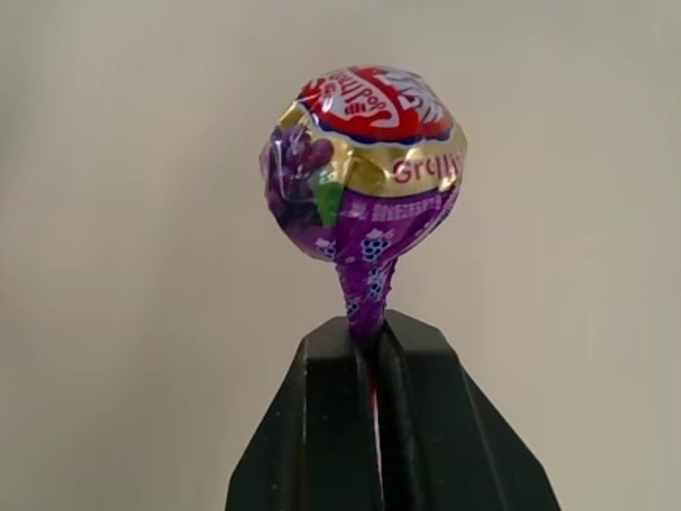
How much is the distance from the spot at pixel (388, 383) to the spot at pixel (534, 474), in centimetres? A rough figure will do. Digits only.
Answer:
2
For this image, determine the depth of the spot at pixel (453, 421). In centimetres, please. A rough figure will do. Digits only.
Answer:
7
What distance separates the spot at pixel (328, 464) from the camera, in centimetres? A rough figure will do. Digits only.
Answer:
6
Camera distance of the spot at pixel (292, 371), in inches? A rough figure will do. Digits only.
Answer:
3
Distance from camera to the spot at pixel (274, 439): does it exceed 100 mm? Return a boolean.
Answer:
false
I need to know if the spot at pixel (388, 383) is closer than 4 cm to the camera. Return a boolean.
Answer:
false
